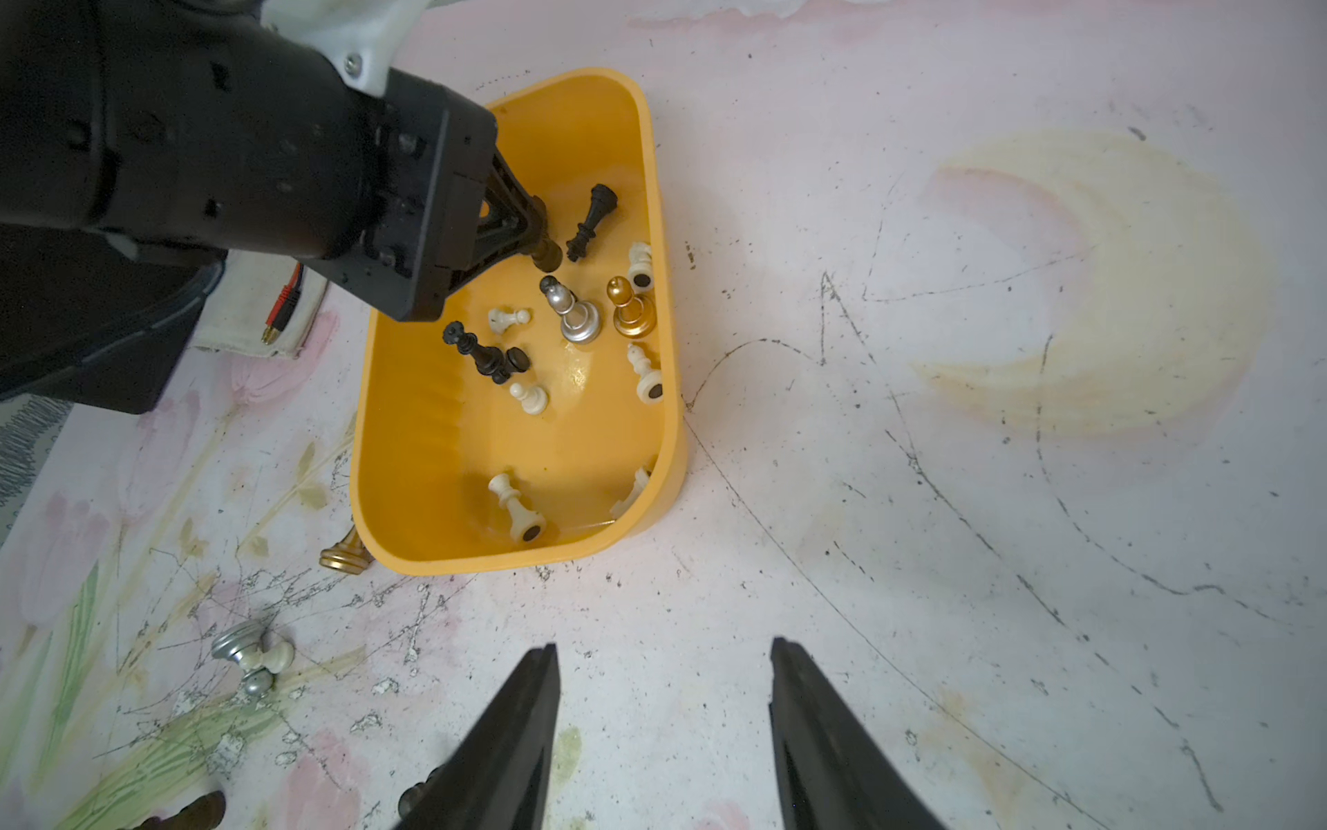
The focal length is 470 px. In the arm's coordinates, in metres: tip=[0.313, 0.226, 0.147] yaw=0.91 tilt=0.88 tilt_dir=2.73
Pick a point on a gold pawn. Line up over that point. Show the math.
Gold pawn: pixel (633, 306)
Where the gripper would land: (740, 636)
Error right in the picture ≈ -0.046 m
Error up in the picture ≈ 0.155 m
Picture right, in the arm's axes = (cos(yaw), sin(yaw)) = (cos(0.91), sin(0.91)) = (0.614, 0.790)
Picture up, in the arm's axes = (-sin(yaw), cos(yaw)) = (-0.790, 0.614)
Move = error right × picture right + error up × picture up = -0.046 × (0.614, 0.790) + 0.155 × (-0.790, 0.614) = (-0.151, 0.059) m
Goal = tip + move = (0.313, 0.226) + (-0.151, 0.059) = (0.162, 0.285) m
Length of the move = √((-0.151)² + 0.059²) = 0.162 m
Already lined up (within 0.02 m)? 0.162 ≥ 0.02, so no
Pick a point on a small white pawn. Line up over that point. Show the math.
Small white pawn: pixel (638, 364)
Where the gripper would land: (740, 636)
Error right in the picture ≈ -0.046 m
Error up in the picture ≈ 0.125 m
Picture right, in the arm's axes = (cos(yaw), sin(yaw)) = (cos(0.91), sin(0.91)) = (0.614, 0.790)
Picture up, in the arm's axes = (-sin(yaw), cos(yaw)) = (-0.790, 0.614)
Move = error right × picture right + error up × picture up = -0.046 × (0.614, 0.790) + 0.125 × (-0.790, 0.614) = (-0.127, 0.040) m
Goal = tip + move = (0.313, 0.226) + (-0.127, 0.040) = (0.186, 0.266) m
Length of the move = √((-0.127)² + 0.040²) = 0.133 m
Already lined up (within 0.02 m)? 0.133 ≥ 0.02, so no
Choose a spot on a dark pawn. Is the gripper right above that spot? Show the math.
Dark pawn: pixel (601, 197)
Where the gripper would land: (740, 636)
Error right in the picture ≈ -0.069 m
Error up in the picture ≈ 0.232 m
Picture right, in the arm's axes = (cos(yaw), sin(yaw)) = (cos(0.91), sin(0.91)) = (0.614, 0.790)
Picture up, in the arm's axes = (-sin(yaw), cos(yaw)) = (-0.790, 0.614)
Move = error right × picture right + error up × picture up = -0.069 × (0.614, 0.790) + 0.232 × (-0.790, 0.614) = (-0.226, 0.088) m
Goal = tip + move = (0.313, 0.226) + (-0.226, 0.088) = (0.087, 0.314) m
Length of the move = √((-0.226)² + 0.088²) = 0.243 m
Lined up (within 0.02 m)? 0.243 ≥ 0.02, so no
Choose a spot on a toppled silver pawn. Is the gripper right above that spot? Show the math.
Toppled silver pawn: pixel (237, 647)
Where the gripper would land: (740, 636)
Error right in the picture ≈ -0.293 m
Error up in the picture ≈ -0.012 m
Picture right, in the arm's axes = (cos(yaw), sin(yaw)) = (cos(0.91), sin(0.91)) = (0.614, 0.790)
Picture up, in the arm's axes = (-sin(yaw), cos(yaw)) = (-0.790, 0.614)
Move = error right × picture right + error up × picture up = -0.293 × (0.614, 0.790) + (-0.012) × (-0.790, 0.614) = (-0.170, -0.239) m
Goal = tip + move = (0.313, 0.226) + (-0.170, -0.239) = (0.143, -0.013) m
Length of the move = √((-0.170)² + (-0.239)²) = 0.293 m
Lined up (within 0.02 m)? 0.293 ≥ 0.02, so no
